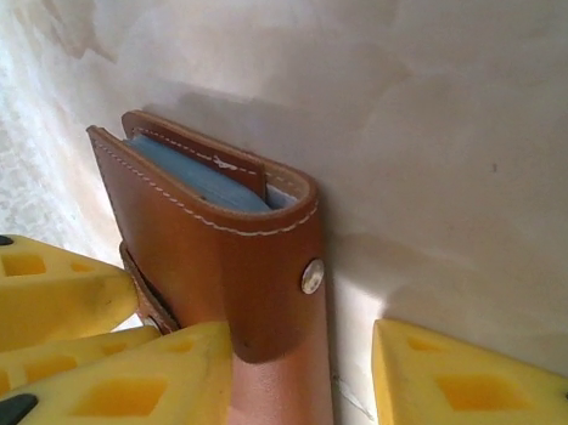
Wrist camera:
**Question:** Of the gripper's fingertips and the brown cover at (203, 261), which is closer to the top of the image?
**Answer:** the brown cover at (203, 261)

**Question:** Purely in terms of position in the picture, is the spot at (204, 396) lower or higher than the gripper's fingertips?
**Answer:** lower

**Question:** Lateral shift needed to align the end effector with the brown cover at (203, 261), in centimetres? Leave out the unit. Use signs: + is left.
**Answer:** +1.8

